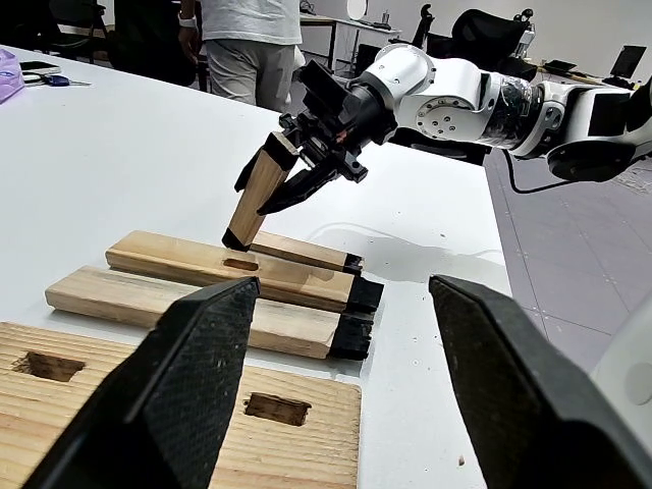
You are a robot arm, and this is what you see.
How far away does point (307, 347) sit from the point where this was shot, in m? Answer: Point (307, 347) sits about 0.231 m away.
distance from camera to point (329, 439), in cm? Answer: Close to 17.4 cm.
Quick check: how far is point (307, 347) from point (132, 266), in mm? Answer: Roughly 165 mm in a straight line.
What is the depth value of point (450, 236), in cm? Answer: The camera is 41.1 cm from point (450, 236).
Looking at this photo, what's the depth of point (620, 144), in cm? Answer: Around 26.4 cm.
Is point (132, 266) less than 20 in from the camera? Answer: Yes.
